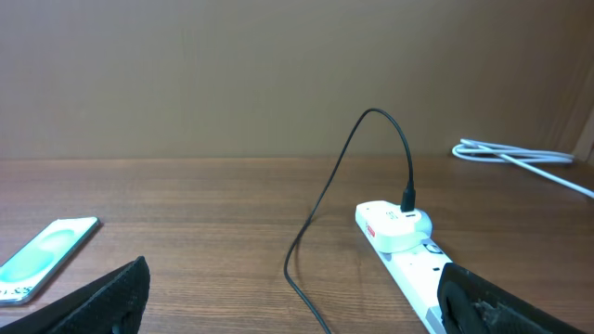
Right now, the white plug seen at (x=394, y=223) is 255 mm from the gripper tips.
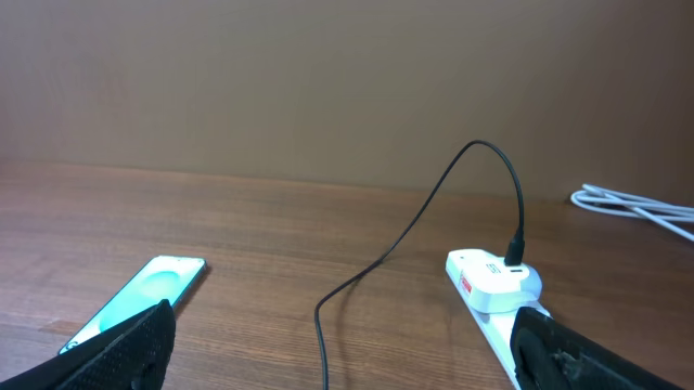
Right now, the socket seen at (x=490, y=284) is 260 mm from the gripper tips.
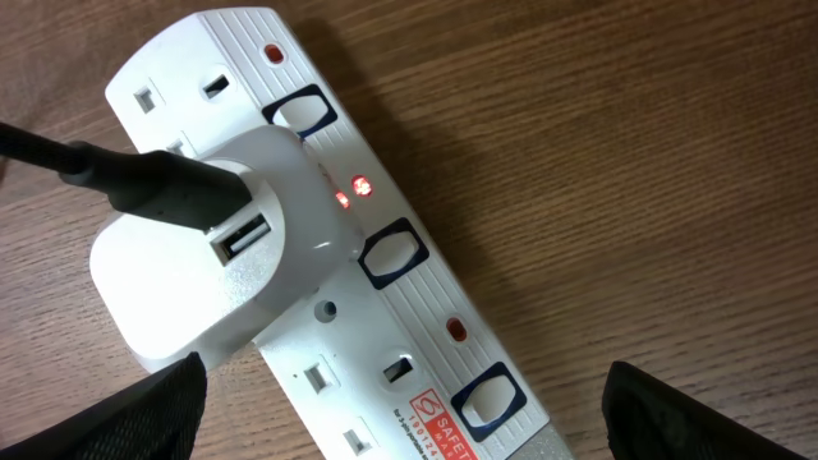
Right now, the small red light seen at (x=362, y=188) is 63 mm from the gripper tips.
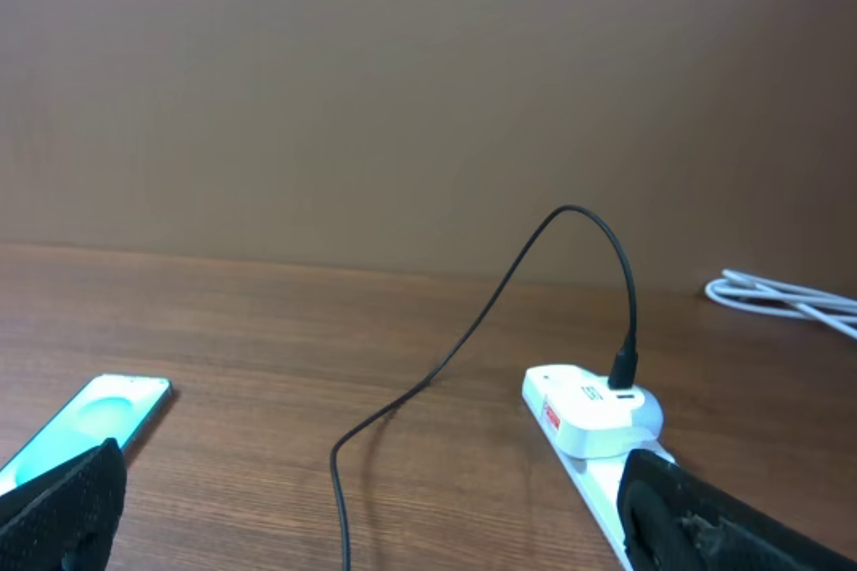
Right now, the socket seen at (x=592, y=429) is 256 mm from the gripper tips.
